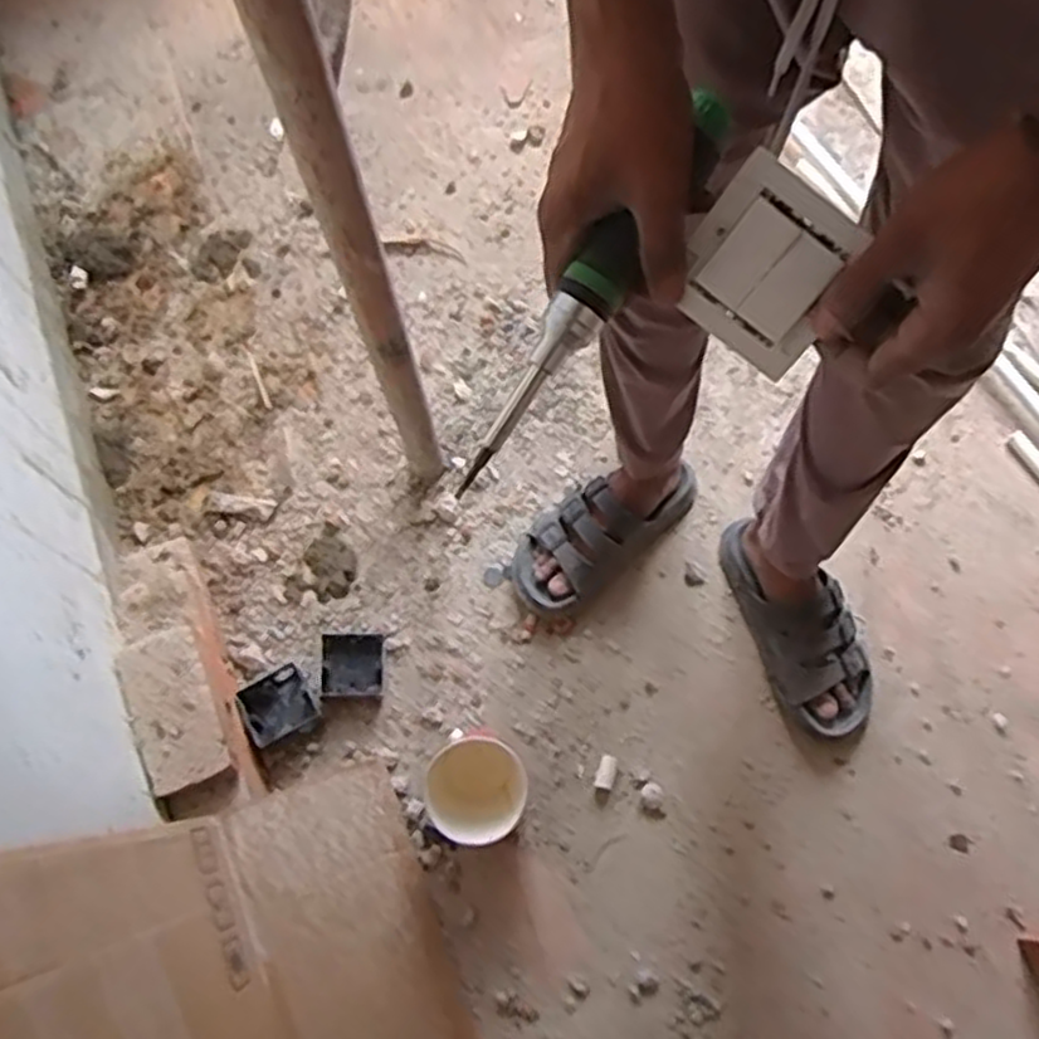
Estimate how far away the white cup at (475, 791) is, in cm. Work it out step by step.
Edge pixels: (475, 734), (475, 847)
Physical size ≈ 12.5 cm
Size in the image = 847 − 734 = 113 px
Focal length ≈ 870 px
Distance from the camera = focal length × physical size / size in the image = 870 × 12.5 / 113 = 96.2 cm
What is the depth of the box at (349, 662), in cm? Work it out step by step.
Edge pixels: (352, 633), (352, 699)
Physical size ≈ 7.7 cm
Size in the image = 699 − 633 = 66 px
Distance from the camera = focal length × physical size / size in the image = 870 × 7.7 / 66 = 101.5 cm
